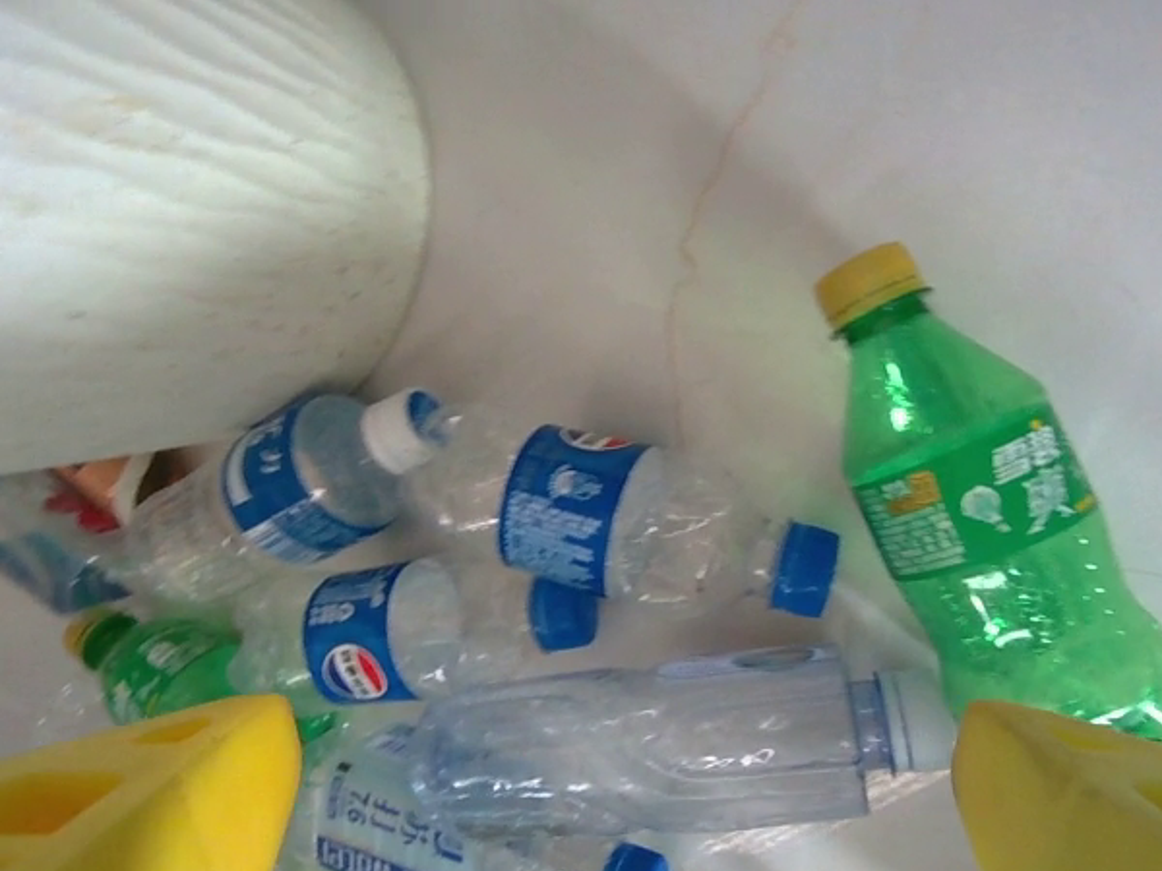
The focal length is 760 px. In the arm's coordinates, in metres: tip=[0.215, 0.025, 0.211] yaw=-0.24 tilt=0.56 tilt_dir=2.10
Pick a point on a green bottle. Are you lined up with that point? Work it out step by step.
Green bottle: at (988, 542)
Going straight down, the gripper lands at: (831, 532)
Gap right in the picture: about 0.045 m
Gap up in the picture: about 0.006 m
Picture right, in the arm's axes = (cos(yaw), sin(yaw)) = (cos(-0.24), sin(-0.24)) = (0.971, -0.238)
Picture up, in the arm's axes = (-sin(yaw), cos(yaw)) = (0.238, 0.971)
Move = gap right * picture right + gap up * picture up = 0.045 * (0.971, -0.238) + 0.006 * (0.238, 0.971) = (0.045, -0.005) m
Target = tip + move = (0.215, 0.025) + (0.045, -0.005) = (0.260, 0.020) m
Distance to move = sqrt(0.045^2 + (-0.005)^2) = 0.045 m
Lined up (within 0.02 m)? 0.045 >= 0.02, so no
